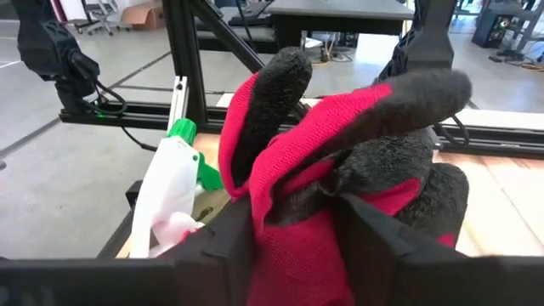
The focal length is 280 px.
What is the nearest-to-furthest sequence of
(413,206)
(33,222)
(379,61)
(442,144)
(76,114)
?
(413,206) → (442,144) → (76,114) → (33,222) → (379,61)

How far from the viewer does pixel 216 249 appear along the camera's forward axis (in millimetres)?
61

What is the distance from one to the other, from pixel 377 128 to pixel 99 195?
1.768 meters

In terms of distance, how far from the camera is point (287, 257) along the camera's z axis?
0.094 metres

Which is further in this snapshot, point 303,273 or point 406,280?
point 303,273

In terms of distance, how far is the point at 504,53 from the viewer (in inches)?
150.21

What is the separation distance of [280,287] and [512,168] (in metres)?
0.511

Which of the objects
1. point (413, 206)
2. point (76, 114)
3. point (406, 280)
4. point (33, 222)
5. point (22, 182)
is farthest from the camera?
point (22, 182)

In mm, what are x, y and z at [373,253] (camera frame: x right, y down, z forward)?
(28, 26, 73)

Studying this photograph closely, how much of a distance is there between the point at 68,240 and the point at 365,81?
2.995m

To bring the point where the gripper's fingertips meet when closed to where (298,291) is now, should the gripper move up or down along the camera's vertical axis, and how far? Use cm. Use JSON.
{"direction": "down", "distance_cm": 3.0}

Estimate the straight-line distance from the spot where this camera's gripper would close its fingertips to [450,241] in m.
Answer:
0.064

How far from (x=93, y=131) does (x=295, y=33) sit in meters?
1.897

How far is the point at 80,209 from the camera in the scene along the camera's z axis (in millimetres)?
1448

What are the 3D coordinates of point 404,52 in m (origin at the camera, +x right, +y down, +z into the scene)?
(0.193, -0.146, 0.391)

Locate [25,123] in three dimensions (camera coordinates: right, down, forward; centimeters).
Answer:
(-195.9, -25.0, 219.1)

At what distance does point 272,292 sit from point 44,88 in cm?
354.9

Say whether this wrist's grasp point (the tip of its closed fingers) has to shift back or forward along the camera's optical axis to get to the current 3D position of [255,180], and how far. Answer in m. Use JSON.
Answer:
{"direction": "back", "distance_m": 0.023}

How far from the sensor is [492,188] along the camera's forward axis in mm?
397

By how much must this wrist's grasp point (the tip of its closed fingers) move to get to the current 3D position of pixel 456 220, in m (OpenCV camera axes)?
(0.065, 0.008, 0.001)

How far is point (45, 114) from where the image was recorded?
231.1 cm

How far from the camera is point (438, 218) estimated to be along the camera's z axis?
4.19 inches

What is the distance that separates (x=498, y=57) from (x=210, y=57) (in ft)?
12.997

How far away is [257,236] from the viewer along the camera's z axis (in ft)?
0.303

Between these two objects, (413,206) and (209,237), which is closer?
(209,237)

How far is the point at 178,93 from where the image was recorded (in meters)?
0.453

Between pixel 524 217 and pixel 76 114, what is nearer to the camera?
pixel 524 217
